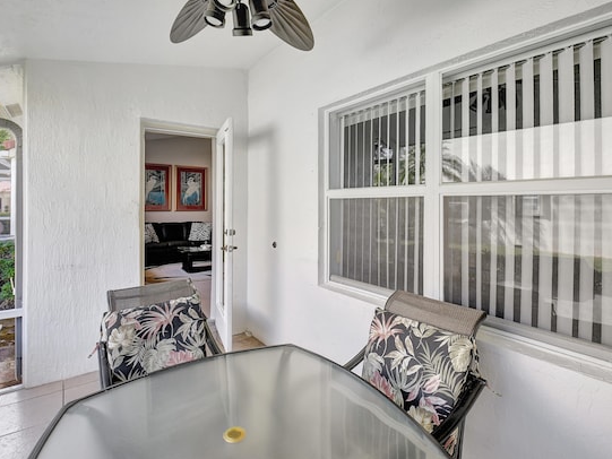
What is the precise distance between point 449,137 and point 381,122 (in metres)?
0.55

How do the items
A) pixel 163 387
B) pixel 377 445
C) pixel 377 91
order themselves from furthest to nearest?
pixel 377 91, pixel 163 387, pixel 377 445

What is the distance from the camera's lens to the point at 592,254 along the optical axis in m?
1.39

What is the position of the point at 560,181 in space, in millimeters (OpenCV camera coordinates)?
(1052, -199, 1440)

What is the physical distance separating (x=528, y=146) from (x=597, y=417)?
3.65ft

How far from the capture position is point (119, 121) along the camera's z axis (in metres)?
2.81

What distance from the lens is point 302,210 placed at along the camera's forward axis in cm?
282

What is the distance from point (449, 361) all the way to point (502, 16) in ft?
5.01

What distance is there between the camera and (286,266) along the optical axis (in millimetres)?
3017

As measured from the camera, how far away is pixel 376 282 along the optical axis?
7.63 ft

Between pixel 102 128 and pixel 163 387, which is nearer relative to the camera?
pixel 163 387

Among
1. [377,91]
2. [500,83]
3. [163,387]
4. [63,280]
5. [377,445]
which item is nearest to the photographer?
[377,445]

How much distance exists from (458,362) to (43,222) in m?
2.93

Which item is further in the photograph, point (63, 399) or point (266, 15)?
point (63, 399)

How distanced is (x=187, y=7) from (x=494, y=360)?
85.2 inches

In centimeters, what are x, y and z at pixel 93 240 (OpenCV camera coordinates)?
(-174, 9, 272)

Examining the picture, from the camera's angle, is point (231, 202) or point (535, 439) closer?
point (535, 439)

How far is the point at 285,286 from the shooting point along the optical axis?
3.03 m

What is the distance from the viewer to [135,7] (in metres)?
2.04

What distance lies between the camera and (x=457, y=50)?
1.74 metres

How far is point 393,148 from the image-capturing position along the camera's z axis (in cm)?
219

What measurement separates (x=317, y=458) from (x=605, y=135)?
5.16 feet

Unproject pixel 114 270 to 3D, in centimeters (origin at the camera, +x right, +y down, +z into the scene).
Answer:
(-162, 35, 281)
